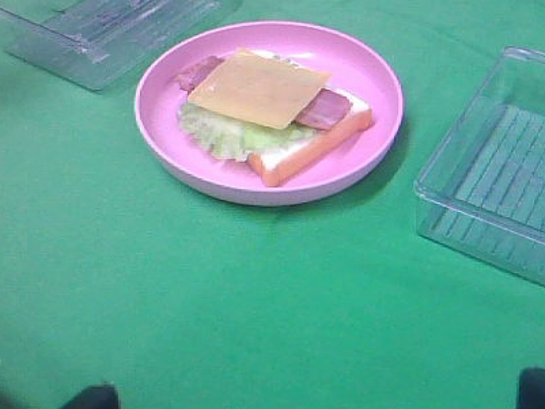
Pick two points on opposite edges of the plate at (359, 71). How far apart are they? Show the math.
Physical size ~ 20.0 cm
Opposite edges: (135, 113), (402, 113)
Apparent size = 402 - 135 = 267 px
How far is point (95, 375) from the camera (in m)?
0.397
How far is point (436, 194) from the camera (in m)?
0.444
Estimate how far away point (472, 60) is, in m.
0.612
